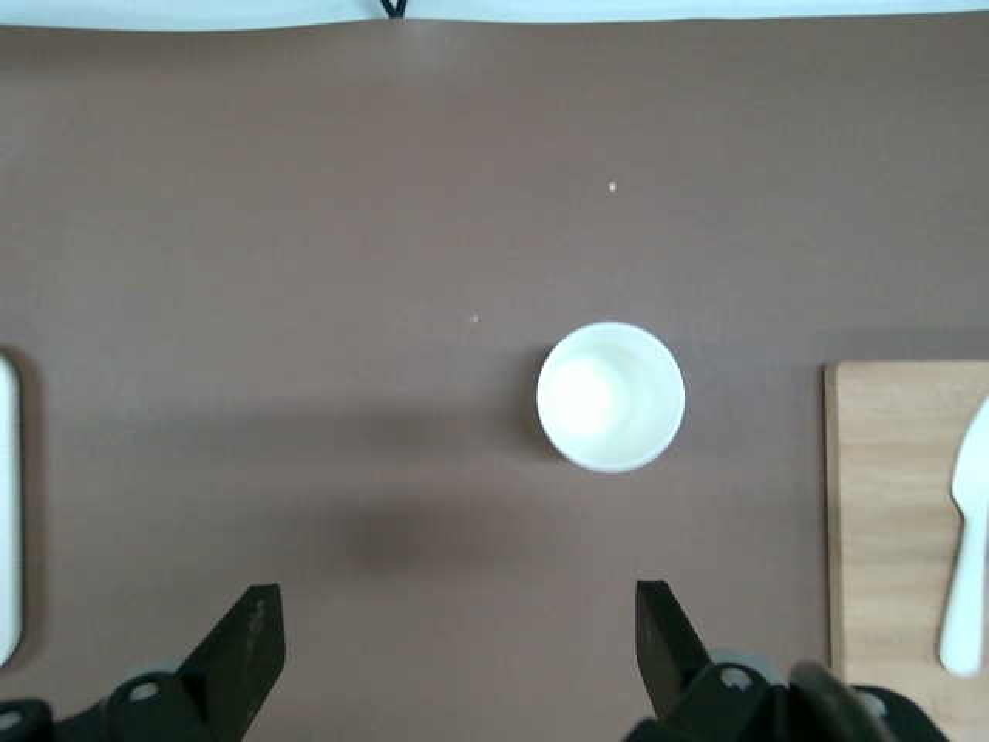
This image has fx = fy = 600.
If you covered the right half of this photo with your hand, would most of the white knife at (x=960, y=650) still be visible? Return JSON. -> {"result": "no"}
To move the wooden cutting board at (x=898, y=416) off the picture by the shortest route, should it be slid right or left? Return JSON. -> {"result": "right"}
